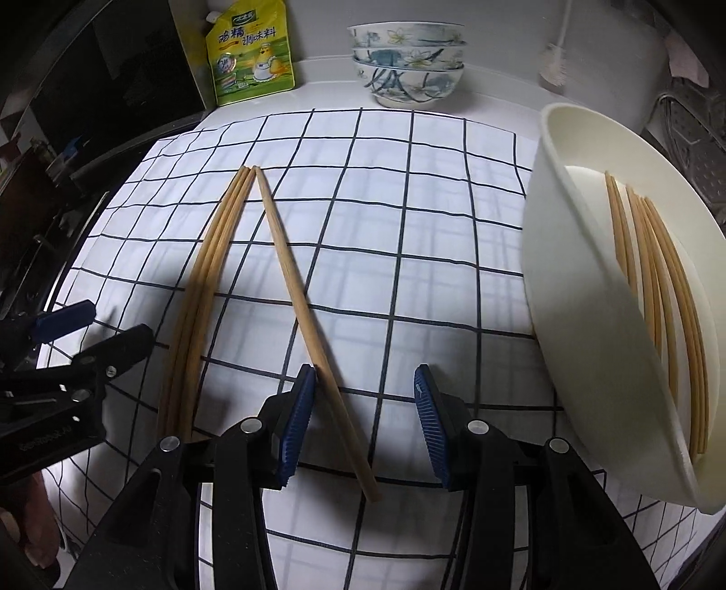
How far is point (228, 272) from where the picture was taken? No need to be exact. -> 6 inches.
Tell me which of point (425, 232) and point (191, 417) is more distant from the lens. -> Point (425, 232).
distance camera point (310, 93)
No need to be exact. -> 11 inches.
